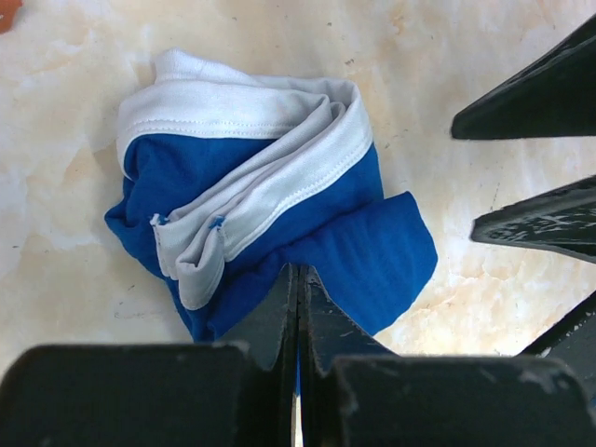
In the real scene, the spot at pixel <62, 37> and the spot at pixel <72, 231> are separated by six centimetres, point to point.
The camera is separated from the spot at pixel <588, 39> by fourteen centimetres.
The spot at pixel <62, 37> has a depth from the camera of thirteen centimetres.
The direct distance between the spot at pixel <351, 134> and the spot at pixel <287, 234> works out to four centimetres.
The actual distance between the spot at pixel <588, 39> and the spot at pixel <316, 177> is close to ten centimetres.
